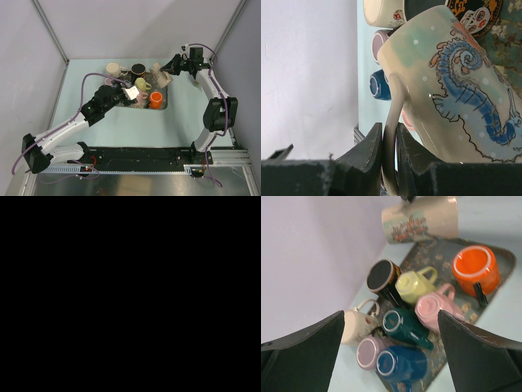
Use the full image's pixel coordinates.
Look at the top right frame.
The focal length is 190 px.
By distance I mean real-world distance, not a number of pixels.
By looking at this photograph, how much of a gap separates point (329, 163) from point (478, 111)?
12.8 cm

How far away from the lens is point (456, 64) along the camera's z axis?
0.143 metres

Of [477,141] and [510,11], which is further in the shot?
[510,11]

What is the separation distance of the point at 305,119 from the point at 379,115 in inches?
14.21

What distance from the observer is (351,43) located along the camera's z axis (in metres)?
0.854

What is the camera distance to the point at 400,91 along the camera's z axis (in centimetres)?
14.1

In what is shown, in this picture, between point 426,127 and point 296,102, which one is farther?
point 296,102

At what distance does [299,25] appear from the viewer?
0.734m

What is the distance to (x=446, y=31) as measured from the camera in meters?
0.149

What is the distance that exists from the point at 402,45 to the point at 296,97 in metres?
0.774

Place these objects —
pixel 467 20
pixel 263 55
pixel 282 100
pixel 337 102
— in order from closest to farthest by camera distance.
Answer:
pixel 467 20
pixel 263 55
pixel 282 100
pixel 337 102

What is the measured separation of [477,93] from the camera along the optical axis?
14.0 cm

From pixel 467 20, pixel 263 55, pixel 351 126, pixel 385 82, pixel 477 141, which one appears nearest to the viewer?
pixel 477 141

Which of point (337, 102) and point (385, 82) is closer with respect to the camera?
point (385, 82)

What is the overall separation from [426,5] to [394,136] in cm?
21.5

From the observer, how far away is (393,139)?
12.8cm

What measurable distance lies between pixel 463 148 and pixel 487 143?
0.70 inches

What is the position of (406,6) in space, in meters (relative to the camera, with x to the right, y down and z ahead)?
(0.023, -0.146, 0.309)

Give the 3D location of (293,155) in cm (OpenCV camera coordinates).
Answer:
(-44.9, 26.2, 86.8)

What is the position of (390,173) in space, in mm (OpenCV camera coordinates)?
(0, 49, 124)

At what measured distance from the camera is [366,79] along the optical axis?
771 mm

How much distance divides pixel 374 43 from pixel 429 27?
1.153 ft

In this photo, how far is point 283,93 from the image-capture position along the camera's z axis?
774 mm
